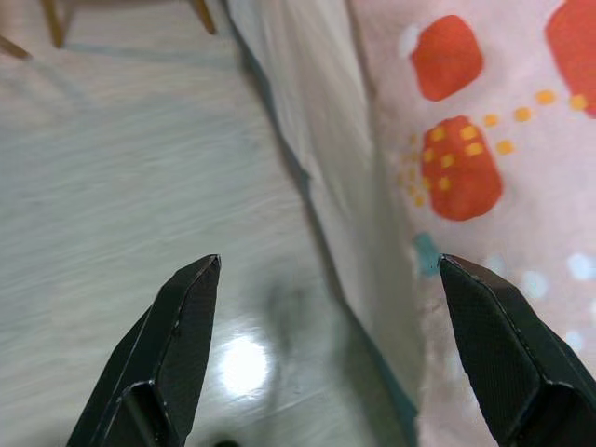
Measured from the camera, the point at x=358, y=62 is 367 mm away.
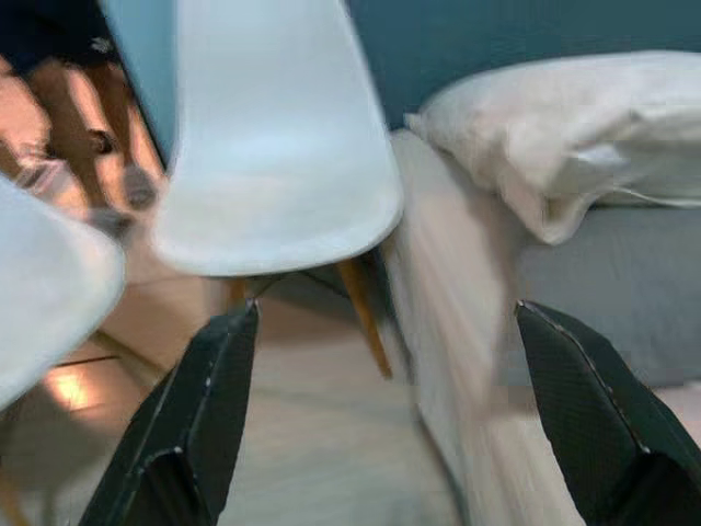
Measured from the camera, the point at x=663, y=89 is 374 mm away.
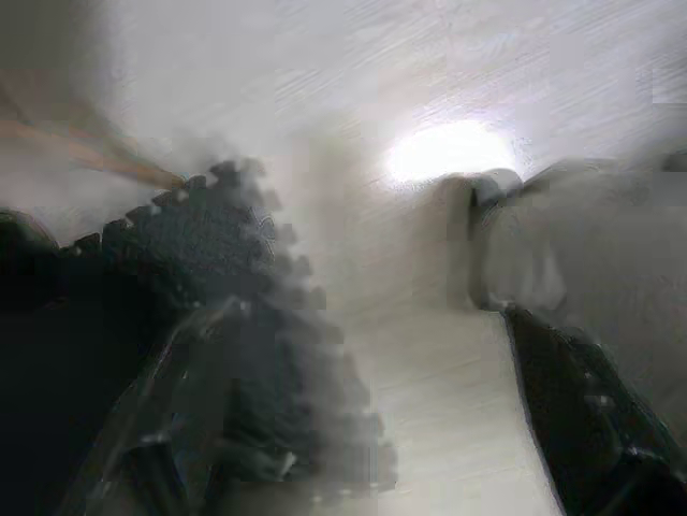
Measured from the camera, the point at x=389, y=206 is 628 mm away.
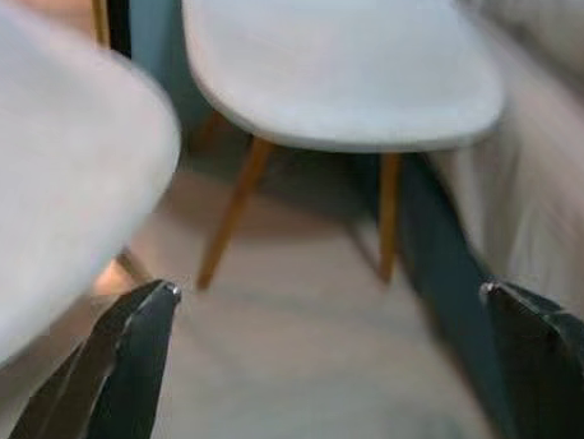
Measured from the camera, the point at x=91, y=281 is 455 mm away.
